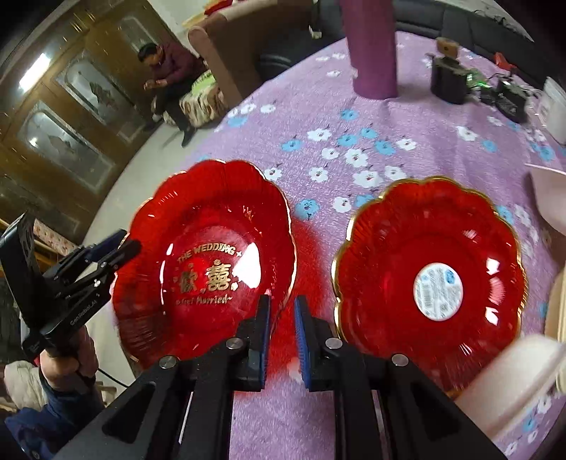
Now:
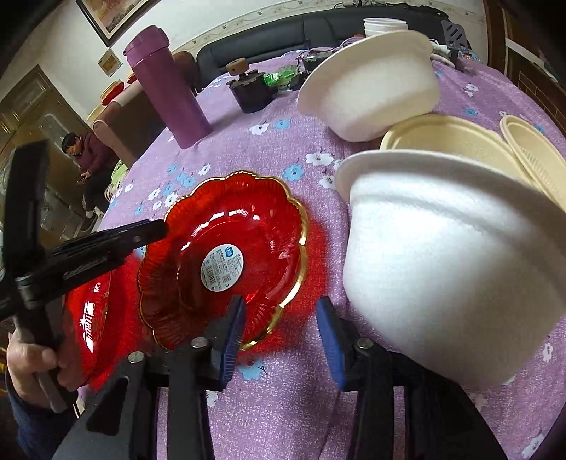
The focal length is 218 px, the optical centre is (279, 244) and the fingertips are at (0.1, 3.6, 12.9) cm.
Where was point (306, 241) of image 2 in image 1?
[522, 315]
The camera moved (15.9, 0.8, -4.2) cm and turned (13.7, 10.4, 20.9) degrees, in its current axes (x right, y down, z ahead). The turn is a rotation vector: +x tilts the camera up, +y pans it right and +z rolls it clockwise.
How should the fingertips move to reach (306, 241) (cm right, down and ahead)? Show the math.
Match in image 1: (522, 315)
Lens distortion: too large to triangulate
Depth by eye ≈ 13.9 cm
Right of the camera = (x − centre x) × depth / focal length = (306 − 279) × 13.9 / 218 = 1.7 cm
Down from the camera = (y − centre y) × depth / focal length = (241 − 244) × 13.9 / 218 = -0.2 cm
From the fingertips = (right, down, depth) − fingertips = (1.7, -0.2, 13.9) − (0.1, 3.6, 12.9) = (1.6, -3.8, 1.0) cm
Would closing now pinch that exact spot? no
